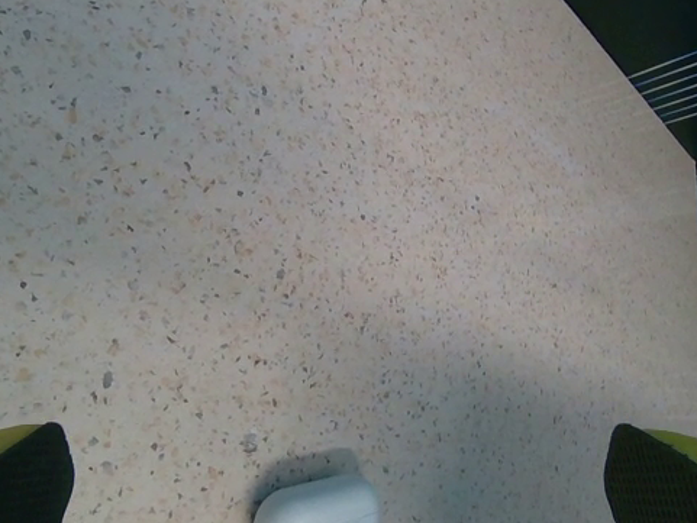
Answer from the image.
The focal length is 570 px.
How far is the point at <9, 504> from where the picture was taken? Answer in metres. 0.079m
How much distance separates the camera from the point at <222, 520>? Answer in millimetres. 211mm
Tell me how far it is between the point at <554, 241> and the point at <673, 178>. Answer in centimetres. 34.5cm
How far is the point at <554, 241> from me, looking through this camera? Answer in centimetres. 43.7cm
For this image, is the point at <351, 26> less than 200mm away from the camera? nope
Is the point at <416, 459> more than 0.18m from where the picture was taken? yep
